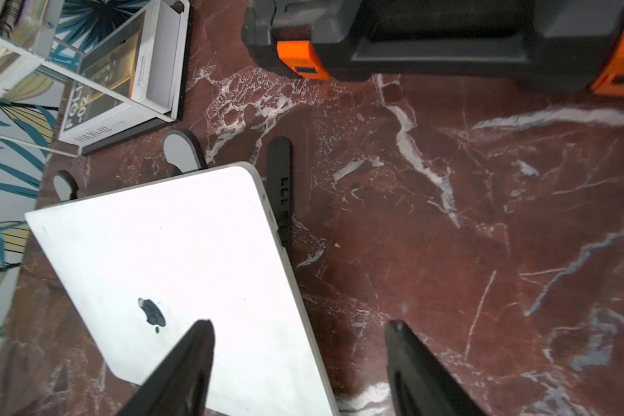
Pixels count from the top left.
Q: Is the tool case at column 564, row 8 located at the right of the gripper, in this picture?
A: Yes.
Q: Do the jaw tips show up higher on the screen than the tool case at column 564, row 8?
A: No.
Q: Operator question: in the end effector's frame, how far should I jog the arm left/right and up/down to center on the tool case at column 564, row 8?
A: Right 5.4 inches, up 3.7 inches.
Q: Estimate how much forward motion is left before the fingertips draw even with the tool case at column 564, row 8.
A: Approx. 4.2 inches.
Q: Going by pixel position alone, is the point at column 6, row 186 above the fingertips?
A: Yes.
